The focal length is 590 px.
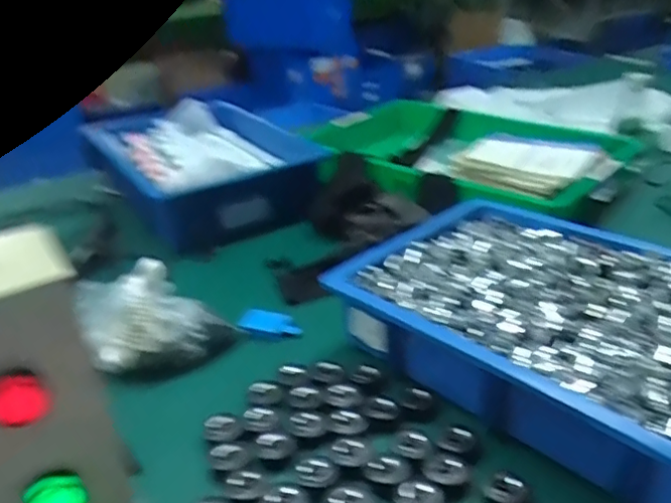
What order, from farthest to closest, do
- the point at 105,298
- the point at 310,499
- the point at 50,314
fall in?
the point at 105,298 > the point at 310,499 > the point at 50,314

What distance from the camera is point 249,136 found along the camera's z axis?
1.163m

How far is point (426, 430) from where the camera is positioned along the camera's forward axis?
0.556 metres

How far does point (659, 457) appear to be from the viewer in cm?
42.2

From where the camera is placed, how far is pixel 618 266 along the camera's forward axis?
618mm

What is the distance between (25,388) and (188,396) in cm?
38.1

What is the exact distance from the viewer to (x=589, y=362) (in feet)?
1.760

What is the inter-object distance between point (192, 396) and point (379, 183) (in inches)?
19.12

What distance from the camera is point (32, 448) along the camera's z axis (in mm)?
339

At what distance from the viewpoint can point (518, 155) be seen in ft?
3.343

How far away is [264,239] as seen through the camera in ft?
3.092

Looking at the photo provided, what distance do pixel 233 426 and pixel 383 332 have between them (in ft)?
0.597

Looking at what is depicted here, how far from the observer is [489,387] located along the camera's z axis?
53.7 centimetres

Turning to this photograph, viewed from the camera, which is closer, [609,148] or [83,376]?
[83,376]

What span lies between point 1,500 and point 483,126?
100.4cm

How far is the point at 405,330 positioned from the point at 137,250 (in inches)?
18.74

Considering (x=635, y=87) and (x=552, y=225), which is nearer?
(x=552, y=225)

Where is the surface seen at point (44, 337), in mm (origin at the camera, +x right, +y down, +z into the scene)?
(-159, 47, 321)

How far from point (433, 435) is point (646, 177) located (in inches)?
29.12

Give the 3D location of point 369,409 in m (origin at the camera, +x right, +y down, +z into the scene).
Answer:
(0.034, 0.158, 0.585)

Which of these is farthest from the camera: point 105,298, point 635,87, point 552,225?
point 635,87

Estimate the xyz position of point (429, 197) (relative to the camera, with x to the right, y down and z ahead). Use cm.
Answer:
(14.9, -8.5, 92.9)

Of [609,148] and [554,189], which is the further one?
[609,148]
